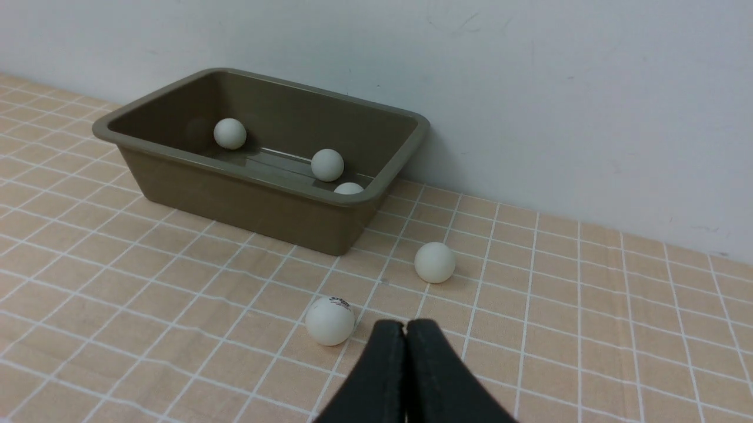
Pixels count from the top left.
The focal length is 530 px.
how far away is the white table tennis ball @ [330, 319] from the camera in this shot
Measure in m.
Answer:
0.425 m
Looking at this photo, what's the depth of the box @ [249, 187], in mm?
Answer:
507 mm
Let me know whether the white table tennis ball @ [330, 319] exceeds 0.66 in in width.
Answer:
Yes
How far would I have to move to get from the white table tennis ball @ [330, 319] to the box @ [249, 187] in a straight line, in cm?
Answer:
16.2 cm
